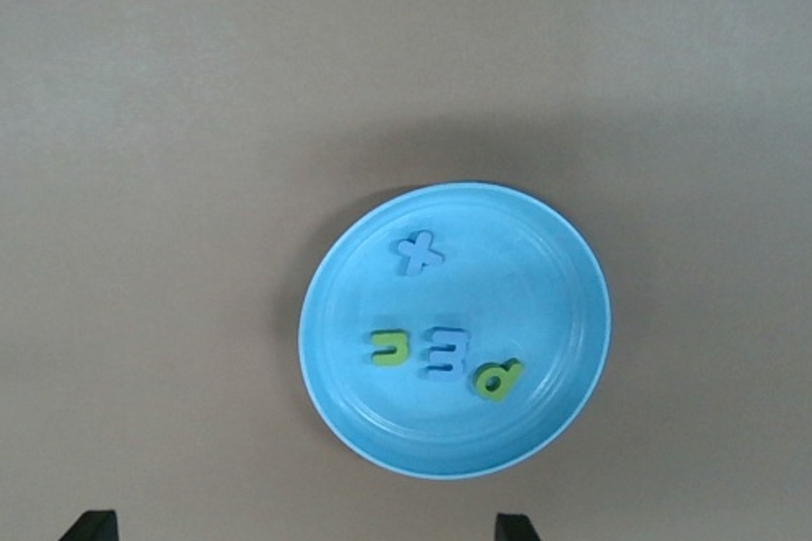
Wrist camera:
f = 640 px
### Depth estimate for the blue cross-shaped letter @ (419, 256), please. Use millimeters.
Roughly 409 mm

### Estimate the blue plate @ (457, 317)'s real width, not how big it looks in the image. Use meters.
Roughly 0.199 m

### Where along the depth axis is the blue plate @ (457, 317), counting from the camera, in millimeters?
Roughly 427 mm

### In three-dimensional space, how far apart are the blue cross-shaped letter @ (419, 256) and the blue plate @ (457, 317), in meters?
Roughly 0.051 m

